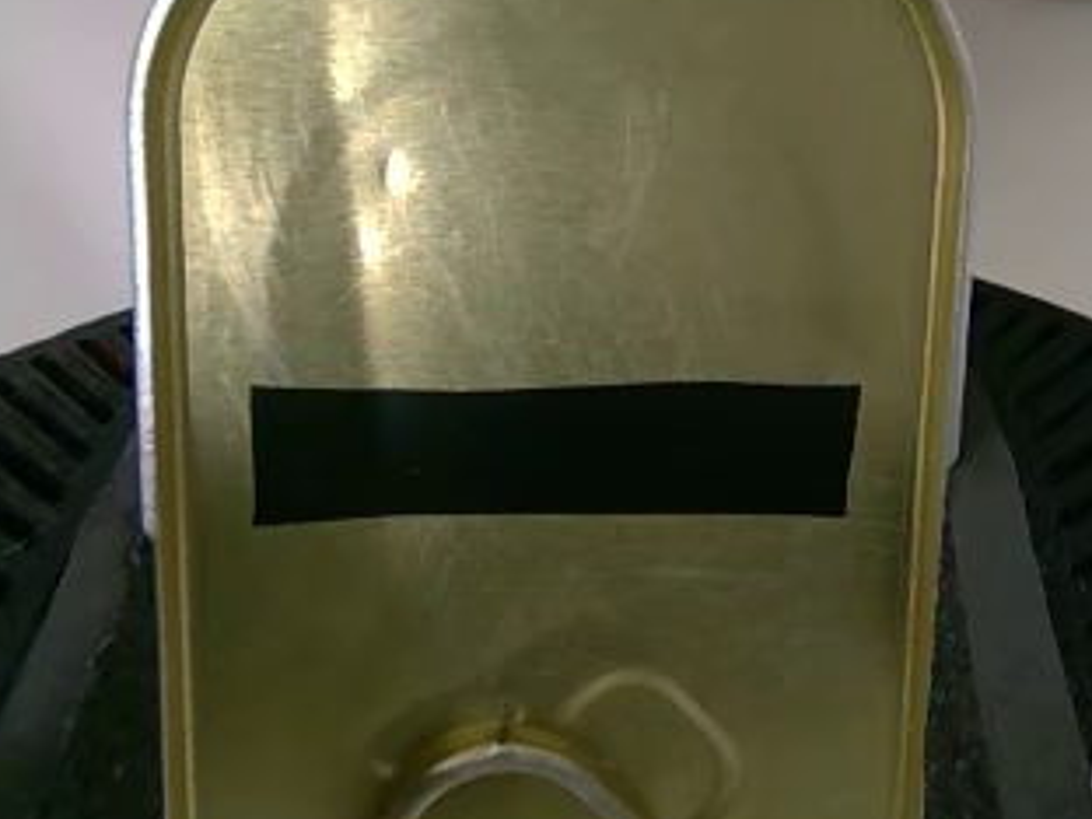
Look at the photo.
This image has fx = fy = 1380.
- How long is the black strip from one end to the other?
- Probably 4.0 centimeters.
